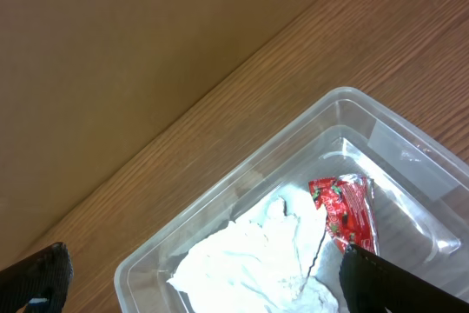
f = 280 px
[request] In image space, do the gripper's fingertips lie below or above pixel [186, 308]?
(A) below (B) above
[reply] B
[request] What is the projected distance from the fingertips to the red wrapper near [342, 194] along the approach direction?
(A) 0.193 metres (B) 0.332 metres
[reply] A
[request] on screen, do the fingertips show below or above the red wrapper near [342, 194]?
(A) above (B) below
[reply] B
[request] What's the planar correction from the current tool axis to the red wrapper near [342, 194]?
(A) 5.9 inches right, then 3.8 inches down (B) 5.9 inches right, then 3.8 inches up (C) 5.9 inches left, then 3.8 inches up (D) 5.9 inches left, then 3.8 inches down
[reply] A
